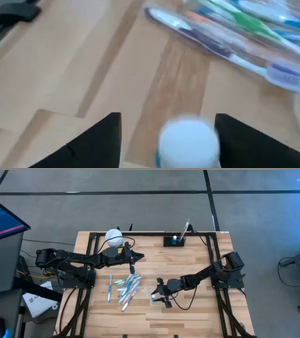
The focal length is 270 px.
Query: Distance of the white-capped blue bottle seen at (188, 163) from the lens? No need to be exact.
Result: 3 inches
